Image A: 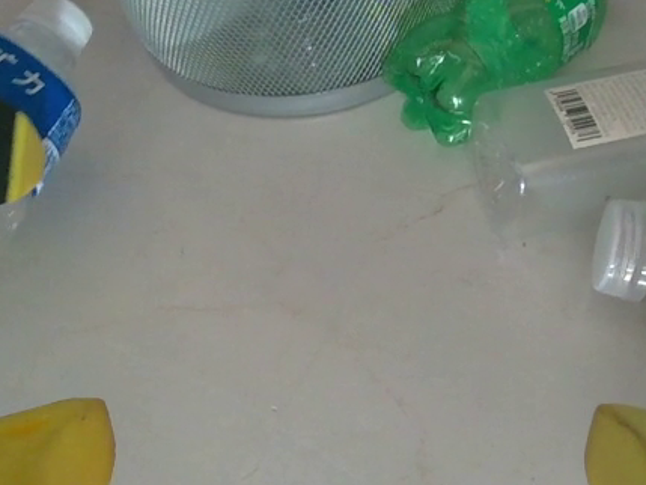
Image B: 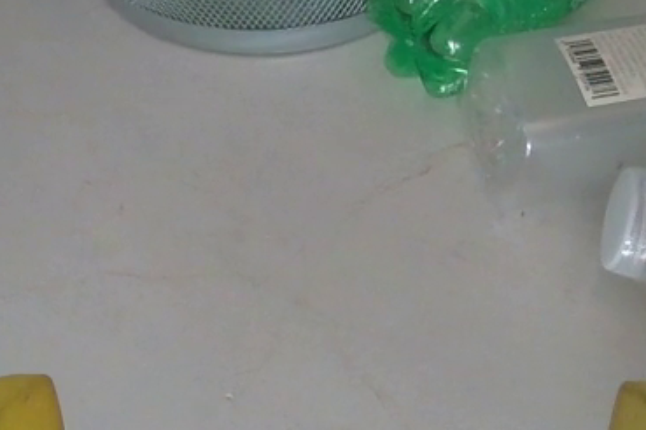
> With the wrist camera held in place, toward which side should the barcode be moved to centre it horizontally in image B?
left
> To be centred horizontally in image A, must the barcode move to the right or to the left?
left
